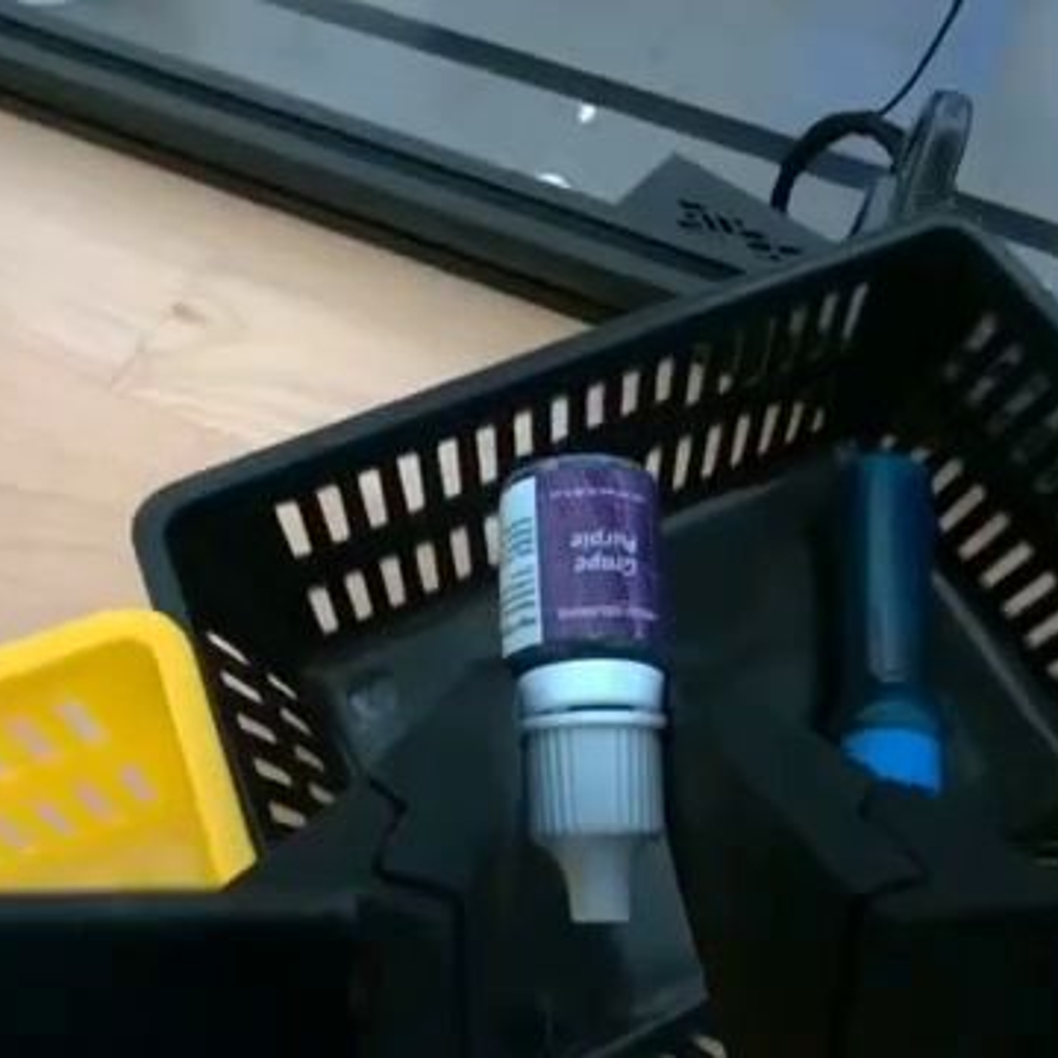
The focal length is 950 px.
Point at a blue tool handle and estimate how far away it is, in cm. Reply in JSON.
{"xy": [889, 539], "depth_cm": 18.0}
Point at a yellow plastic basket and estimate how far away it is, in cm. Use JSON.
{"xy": [22, 774], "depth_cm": 14.1}
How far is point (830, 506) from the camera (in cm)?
20.1
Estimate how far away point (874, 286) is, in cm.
17.4
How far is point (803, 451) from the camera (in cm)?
20.3
